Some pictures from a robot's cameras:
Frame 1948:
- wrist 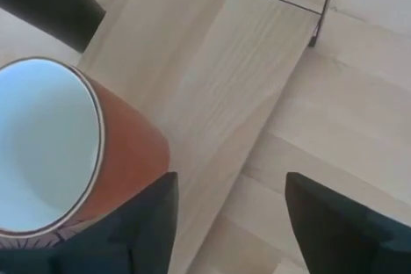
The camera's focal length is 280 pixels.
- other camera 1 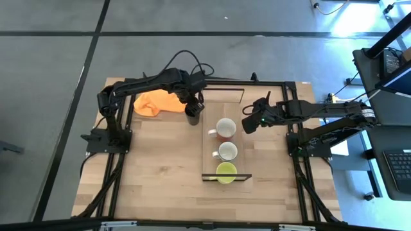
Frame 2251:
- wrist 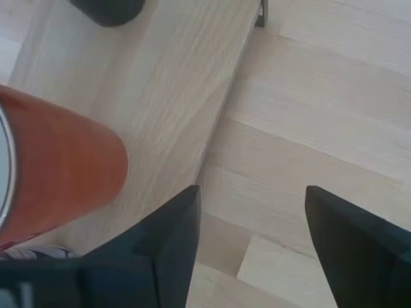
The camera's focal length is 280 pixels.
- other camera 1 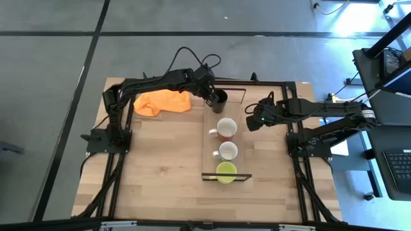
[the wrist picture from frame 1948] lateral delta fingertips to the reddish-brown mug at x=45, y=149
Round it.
0.10 m to the left

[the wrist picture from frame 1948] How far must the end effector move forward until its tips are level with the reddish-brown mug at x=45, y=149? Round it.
0.04 m

